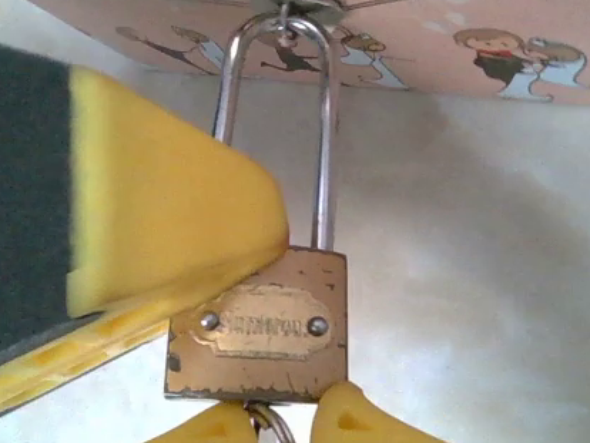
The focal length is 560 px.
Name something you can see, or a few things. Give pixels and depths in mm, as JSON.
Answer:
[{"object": "brass padlock", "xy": [258, 334], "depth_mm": 94}, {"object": "pink tin", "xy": [500, 13], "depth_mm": 101}]

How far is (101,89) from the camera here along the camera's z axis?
0.250 ft

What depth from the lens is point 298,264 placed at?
3.89 inches

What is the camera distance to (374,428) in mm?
79

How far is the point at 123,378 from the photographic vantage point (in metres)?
0.198

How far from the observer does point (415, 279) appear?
0.152 m

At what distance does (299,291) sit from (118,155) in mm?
40

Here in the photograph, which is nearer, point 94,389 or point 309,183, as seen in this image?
point 309,183

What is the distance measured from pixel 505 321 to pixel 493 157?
42 millimetres

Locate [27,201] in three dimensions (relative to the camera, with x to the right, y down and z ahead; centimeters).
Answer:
(-3.3, -0.2, 6.7)

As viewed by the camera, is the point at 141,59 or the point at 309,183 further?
the point at 141,59

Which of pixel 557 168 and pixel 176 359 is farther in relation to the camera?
pixel 557 168

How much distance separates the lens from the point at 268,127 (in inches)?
7.42

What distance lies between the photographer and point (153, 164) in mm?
78

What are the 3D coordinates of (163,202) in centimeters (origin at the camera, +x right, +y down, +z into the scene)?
(-1.8, -0.3, 7.8)

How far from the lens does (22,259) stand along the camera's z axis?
0.065m

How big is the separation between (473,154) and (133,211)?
0.105 metres

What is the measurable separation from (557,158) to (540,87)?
19 mm
